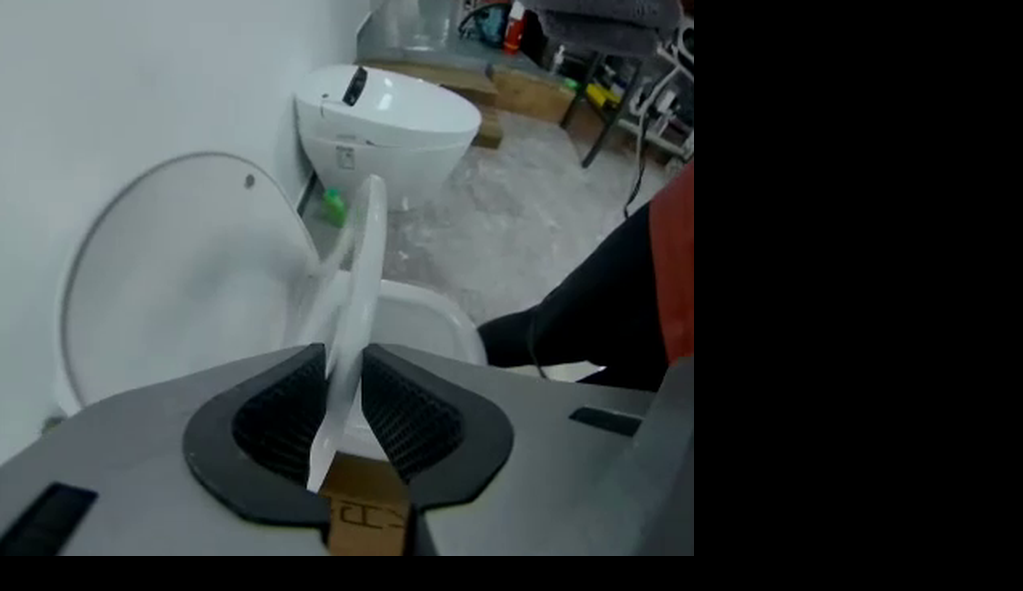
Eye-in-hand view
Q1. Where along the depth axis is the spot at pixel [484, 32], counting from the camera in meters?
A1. 1.186

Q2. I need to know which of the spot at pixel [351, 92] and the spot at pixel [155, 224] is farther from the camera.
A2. spot at pixel [351, 92]

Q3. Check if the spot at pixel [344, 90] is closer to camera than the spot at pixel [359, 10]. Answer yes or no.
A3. yes

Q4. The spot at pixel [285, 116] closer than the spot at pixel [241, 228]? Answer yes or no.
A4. no

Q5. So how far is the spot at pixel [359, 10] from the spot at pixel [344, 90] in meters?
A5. 1.438

